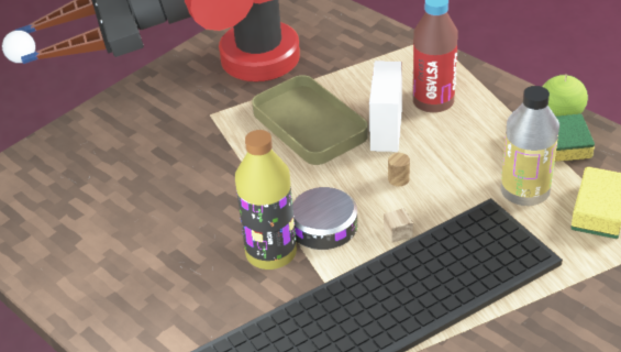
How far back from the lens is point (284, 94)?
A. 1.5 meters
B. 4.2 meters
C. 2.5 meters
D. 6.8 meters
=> A.
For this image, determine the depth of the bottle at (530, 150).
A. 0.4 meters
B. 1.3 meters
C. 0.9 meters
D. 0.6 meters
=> B.
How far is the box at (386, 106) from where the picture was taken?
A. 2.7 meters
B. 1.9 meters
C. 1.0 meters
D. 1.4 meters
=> D.
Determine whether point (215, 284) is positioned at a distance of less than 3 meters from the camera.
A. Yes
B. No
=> A.
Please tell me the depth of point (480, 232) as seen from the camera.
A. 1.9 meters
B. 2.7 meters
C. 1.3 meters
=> C.
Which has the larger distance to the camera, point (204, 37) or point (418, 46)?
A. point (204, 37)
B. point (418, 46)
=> A.
